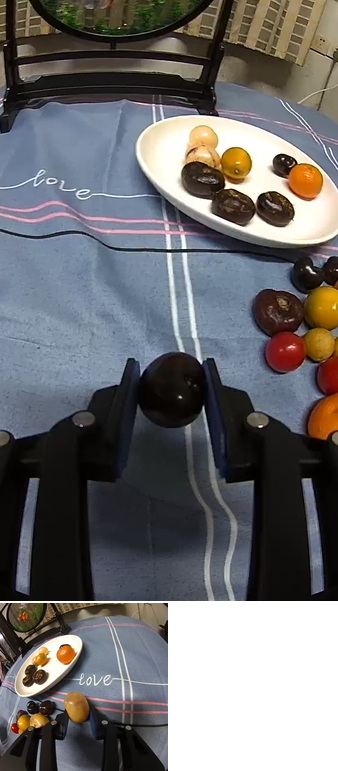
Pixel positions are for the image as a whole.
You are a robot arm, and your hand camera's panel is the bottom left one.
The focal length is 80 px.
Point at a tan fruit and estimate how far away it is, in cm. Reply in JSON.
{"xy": [76, 707], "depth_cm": 9.7}
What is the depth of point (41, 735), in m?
0.062
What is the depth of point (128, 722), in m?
0.090
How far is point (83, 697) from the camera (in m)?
0.110
